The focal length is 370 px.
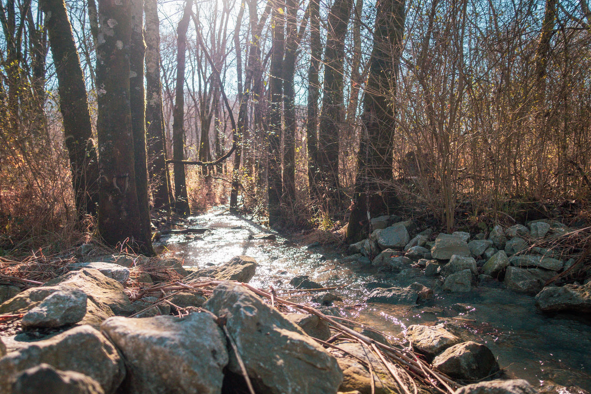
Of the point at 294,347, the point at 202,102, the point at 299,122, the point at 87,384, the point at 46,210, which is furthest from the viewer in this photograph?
the point at 202,102

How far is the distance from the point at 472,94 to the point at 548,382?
160 inches

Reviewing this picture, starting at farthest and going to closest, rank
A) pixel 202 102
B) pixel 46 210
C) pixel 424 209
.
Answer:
pixel 202 102, pixel 424 209, pixel 46 210

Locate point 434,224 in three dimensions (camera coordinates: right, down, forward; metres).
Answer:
(2.18, 0.43, 5.87)

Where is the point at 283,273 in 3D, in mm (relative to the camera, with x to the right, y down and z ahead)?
(-168, 1076, 5217)

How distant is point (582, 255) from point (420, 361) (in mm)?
2617

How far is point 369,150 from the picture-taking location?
20.3ft

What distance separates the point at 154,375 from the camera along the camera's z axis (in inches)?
52.4

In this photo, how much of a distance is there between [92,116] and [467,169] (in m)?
6.53

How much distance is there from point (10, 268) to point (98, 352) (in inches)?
90.5

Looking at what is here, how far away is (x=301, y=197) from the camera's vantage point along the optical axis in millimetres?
8651

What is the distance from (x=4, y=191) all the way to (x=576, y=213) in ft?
23.9

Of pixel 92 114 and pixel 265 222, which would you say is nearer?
pixel 92 114

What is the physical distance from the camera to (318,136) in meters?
8.32

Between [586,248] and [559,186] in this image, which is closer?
[586,248]

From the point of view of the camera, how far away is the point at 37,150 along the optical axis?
16.0 ft

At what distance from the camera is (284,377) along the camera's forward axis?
149 centimetres

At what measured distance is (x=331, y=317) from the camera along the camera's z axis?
2427 millimetres

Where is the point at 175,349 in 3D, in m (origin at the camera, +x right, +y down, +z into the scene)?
(-0.44, 0.56, 1.35)

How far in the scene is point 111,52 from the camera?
183 inches

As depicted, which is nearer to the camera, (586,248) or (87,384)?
(87,384)

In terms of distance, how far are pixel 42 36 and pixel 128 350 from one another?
7.03m

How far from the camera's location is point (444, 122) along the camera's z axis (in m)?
5.18
